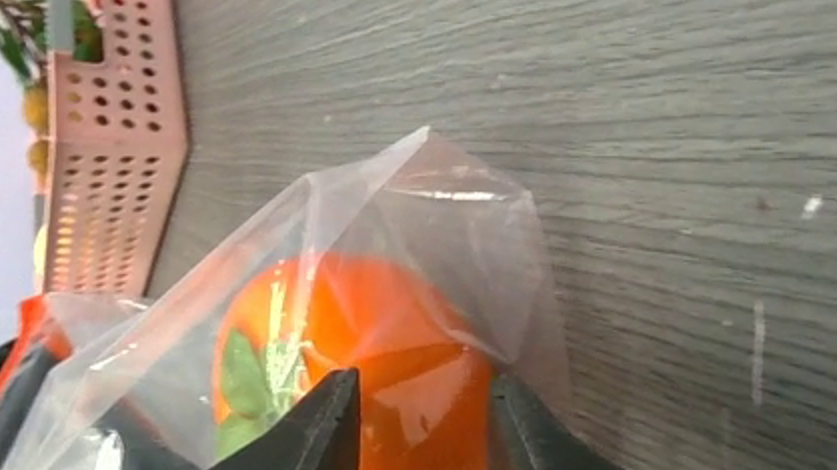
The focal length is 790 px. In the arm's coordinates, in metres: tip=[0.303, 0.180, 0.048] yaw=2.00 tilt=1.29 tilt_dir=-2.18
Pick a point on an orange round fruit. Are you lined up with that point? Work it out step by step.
Orange round fruit: pixel (329, 313)
Spot straight below the gripper: (572, 385)
Offset right in the image ≈ -0.006 m
Offset up in the image ≈ 0.014 m
Image right, in the arm's axes = (cos(yaw), sin(yaw)) = (cos(2.00), sin(2.00)) = (-0.416, 0.909)
Image up, in the arm's axes = (-sin(yaw), cos(yaw)) = (-0.909, -0.416)
Move = offset right × image right + offset up × image up = -0.006 × (-0.416, 0.909) + 0.014 × (-0.909, -0.416) = (-0.010, -0.011) m
New position = tip + move = (0.303, 0.180) + (-0.010, -0.011) = (0.293, 0.169) m
Distance to move = √((-0.010)² + (-0.011)²) = 0.015 m
Lined up (within 0.02 m)? 0.015 < 0.02, so yes
